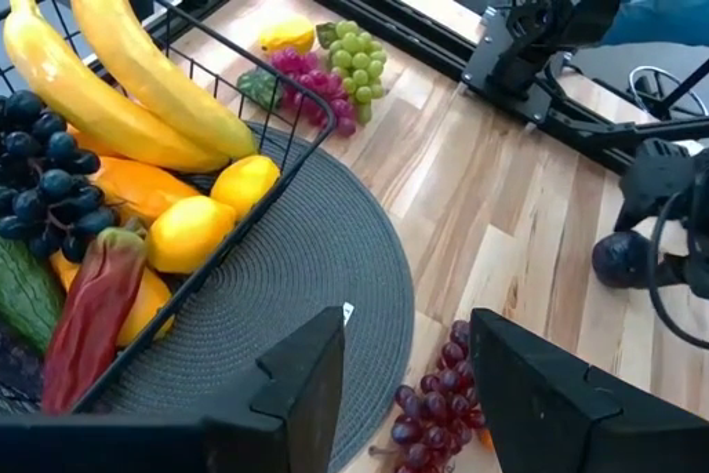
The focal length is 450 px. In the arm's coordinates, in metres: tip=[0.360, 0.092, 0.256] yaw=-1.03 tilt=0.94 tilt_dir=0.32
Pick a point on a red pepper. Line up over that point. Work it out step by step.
Red pepper: at (82, 352)
Spot straight below the gripper: (287, 461)
Error right in the picture: about -0.133 m
Error up in the picture: about 0.046 m
Picture right, in the arm's axes = (cos(yaw), sin(yaw)) = (cos(-1.03), sin(-1.03)) = (0.515, -0.857)
Picture up, in the arm's axes = (-sin(yaw), cos(yaw)) = (0.857, 0.515)
Move = error right * picture right + error up * picture up = -0.133 * (0.515, -0.857) + 0.046 * (0.857, 0.515) = (-0.029, 0.138) m
Target = tip + move = (0.360, 0.092) + (-0.029, 0.138) = (0.331, 0.230) m
Length of the move = sqrt((-0.029)^2 + 0.138^2) = 0.141 m
Lined up already (within 0.02 m)? 0.141 >= 0.02, so no
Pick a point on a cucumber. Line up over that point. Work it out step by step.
Cucumber: at (17, 283)
Spot straight below the gripper: (287, 461)
Error right in the picture: about -0.187 m
Error up in the picture: about 0.090 m
Picture right, in the arm's axes = (cos(yaw), sin(yaw)) = (cos(-1.03), sin(-1.03)) = (0.515, -0.857)
Picture up, in the arm's axes = (-sin(yaw), cos(yaw)) = (0.857, 0.515)
Move = error right * picture right + error up * picture up = -0.187 * (0.515, -0.857) + 0.090 * (0.857, 0.515) = (-0.019, 0.207) m
Target = tip + move = (0.360, 0.092) + (-0.019, 0.207) = (0.341, 0.299) m
Length of the move = sqrt((-0.019)^2 + 0.207^2) = 0.208 m
Lined up already (within 0.02 m)? 0.208 >= 0.02, so no
